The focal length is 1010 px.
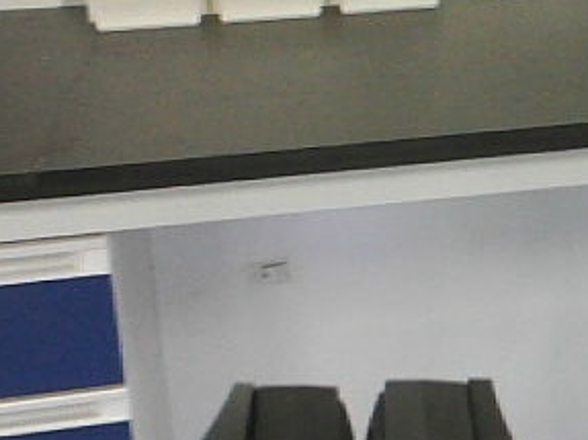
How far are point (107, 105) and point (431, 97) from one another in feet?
1.01

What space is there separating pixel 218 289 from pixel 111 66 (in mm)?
314

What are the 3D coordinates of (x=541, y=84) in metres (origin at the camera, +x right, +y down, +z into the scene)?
(0.235, -0.129, 0.948)

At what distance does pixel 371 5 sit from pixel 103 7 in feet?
1.12

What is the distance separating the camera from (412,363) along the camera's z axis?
52.88 inches

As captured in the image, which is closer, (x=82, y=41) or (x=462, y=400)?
(x=462, y=400)

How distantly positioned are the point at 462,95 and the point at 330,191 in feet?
0.58

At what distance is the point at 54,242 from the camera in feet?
2.85

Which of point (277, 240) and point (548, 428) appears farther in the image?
point (548, 428)

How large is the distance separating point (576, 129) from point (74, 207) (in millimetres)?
421

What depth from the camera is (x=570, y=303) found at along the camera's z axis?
133.5 centimetres

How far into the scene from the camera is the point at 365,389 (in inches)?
53.21

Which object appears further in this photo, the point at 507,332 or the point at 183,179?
the point at 507,332

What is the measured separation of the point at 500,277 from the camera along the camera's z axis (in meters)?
1.31

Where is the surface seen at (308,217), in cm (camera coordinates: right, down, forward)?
(1.7, -0.2, 125.0)

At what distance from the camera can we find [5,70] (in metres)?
1.14

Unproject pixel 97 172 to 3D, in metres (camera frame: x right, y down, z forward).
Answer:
(-0.157, -0.038, 0.824)

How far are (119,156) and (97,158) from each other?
18 mm

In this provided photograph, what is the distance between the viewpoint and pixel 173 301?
1.28 m

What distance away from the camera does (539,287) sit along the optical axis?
1320 millimetres

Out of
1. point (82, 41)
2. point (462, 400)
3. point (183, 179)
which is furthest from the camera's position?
point (82, 41)

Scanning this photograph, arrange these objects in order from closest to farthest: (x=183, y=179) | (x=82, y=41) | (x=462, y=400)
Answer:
(x=462, y=400) → (x=183, y=179) → (x=82, y=41)

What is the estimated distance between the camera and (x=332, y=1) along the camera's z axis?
1353 mm
